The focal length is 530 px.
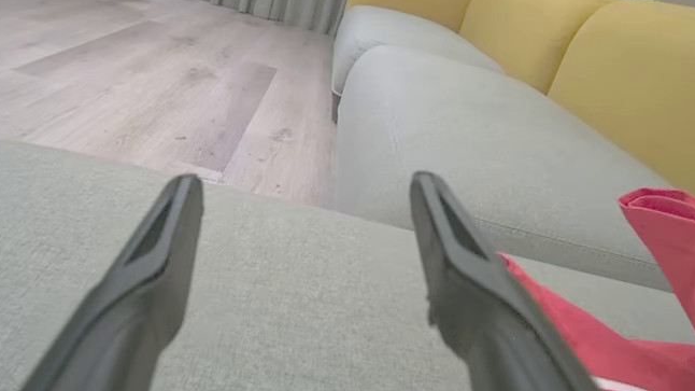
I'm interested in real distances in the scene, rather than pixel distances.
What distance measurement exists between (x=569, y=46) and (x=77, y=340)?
1.76m

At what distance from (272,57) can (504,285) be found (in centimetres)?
257.4

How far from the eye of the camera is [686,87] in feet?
3.55

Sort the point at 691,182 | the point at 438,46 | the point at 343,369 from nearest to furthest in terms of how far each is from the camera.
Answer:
the point at 343,369, the point at 691,182, the point at 438,46

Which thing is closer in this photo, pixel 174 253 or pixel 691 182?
pixel 174 253

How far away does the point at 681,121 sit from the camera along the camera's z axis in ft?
3.52

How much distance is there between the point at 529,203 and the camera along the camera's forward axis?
678mm

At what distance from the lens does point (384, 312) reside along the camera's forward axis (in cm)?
33.0

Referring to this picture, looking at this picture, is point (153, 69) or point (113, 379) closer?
point (113, 379)

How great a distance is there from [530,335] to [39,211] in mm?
339

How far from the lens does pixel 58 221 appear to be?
1.061ft

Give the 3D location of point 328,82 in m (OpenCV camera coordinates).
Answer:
(-0.088, -0.521, 2.387)

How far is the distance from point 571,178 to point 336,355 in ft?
1.95

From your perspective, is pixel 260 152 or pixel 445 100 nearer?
pixel 445 100

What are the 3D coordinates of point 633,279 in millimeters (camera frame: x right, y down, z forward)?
(335, 97, 654)

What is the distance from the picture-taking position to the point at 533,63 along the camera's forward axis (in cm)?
176.3

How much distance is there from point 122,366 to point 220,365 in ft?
0.65

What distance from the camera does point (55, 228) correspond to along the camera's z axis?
0.31m

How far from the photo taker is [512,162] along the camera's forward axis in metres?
0.76

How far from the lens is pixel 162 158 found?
1.25 m

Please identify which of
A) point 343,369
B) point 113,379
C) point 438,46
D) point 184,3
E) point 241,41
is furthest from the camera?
point 184,3

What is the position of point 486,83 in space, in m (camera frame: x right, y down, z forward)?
(0.330, -0.268, 1.266)

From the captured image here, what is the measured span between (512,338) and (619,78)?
4.707 feet
